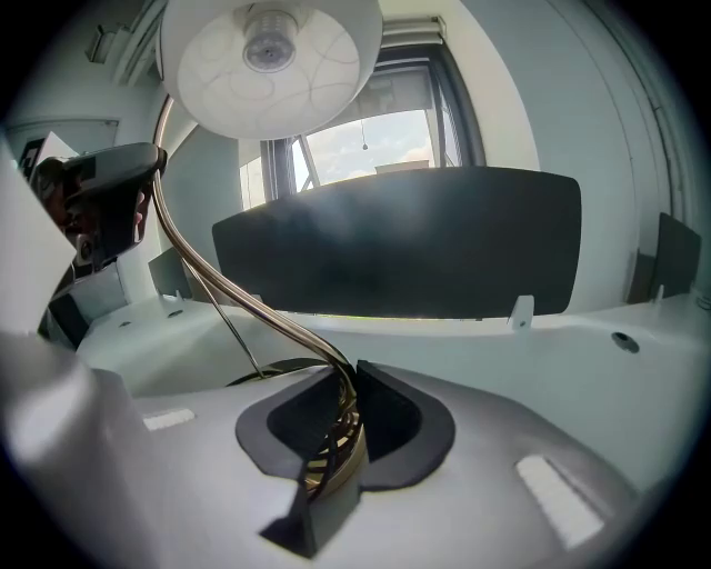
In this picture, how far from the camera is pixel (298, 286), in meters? It's roughly 0.331 meters from the lens.
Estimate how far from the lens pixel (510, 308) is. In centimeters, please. Approximately 22.2 centimeters.
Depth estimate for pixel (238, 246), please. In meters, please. 0.348 meters.
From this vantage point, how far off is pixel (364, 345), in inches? Depth: 10.6 inches.
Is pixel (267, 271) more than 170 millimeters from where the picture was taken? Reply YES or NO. YES.
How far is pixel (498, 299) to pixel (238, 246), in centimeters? My estimate is 54.0 centimeters.
